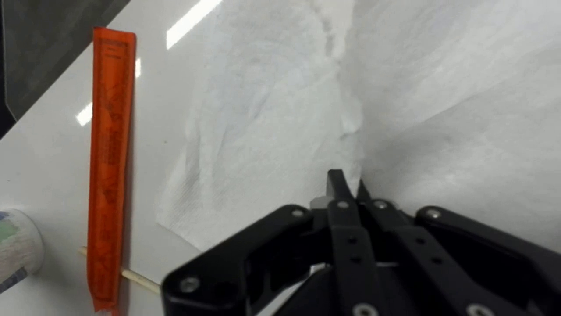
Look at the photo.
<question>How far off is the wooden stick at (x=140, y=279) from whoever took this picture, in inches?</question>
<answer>I'd estimate 9.6 inches.</answer>
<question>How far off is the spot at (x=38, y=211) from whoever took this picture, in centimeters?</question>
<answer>Its depth is about 26.9 centimeters.</answer>
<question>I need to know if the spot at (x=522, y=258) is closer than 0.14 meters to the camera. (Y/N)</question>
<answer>Y</answer>
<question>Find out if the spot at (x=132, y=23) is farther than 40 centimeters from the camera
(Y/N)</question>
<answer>N</answer>
